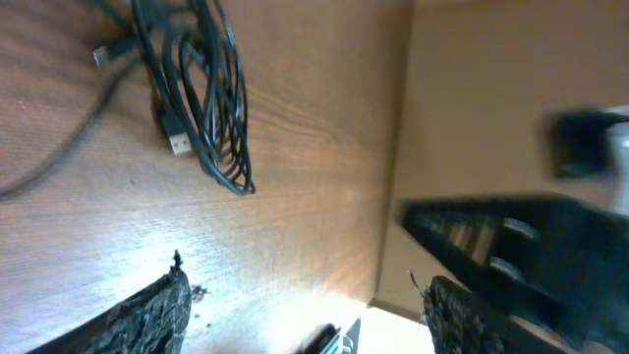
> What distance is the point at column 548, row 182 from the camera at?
685 millimetres
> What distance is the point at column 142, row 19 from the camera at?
190 millimetres
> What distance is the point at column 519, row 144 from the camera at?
714 millimetres
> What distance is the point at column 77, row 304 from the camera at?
178 millimetres
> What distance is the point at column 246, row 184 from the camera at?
296 millimetres
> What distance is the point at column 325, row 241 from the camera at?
486 millimetres
